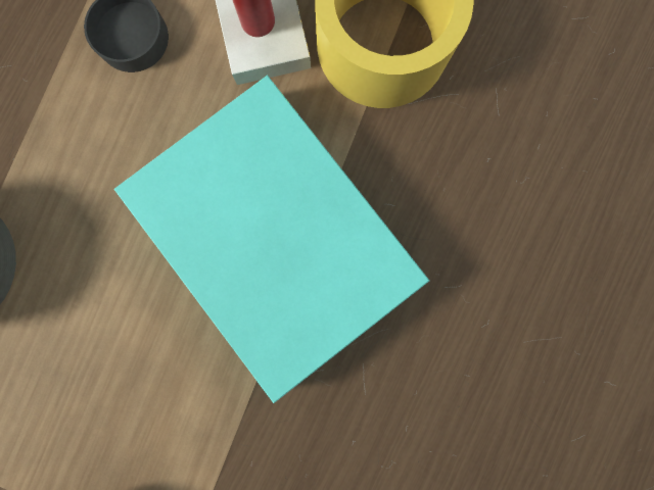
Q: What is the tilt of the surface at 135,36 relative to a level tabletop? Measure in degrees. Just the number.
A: 0
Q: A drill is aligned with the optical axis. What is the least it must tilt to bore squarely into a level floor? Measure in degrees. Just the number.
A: 4
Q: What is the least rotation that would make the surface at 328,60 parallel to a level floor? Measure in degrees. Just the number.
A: 90
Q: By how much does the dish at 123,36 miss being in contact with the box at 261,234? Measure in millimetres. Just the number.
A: 74
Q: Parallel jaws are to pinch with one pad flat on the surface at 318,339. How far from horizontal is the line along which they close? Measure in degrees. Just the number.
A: 90
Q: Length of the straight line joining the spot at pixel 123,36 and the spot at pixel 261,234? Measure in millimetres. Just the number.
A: 190
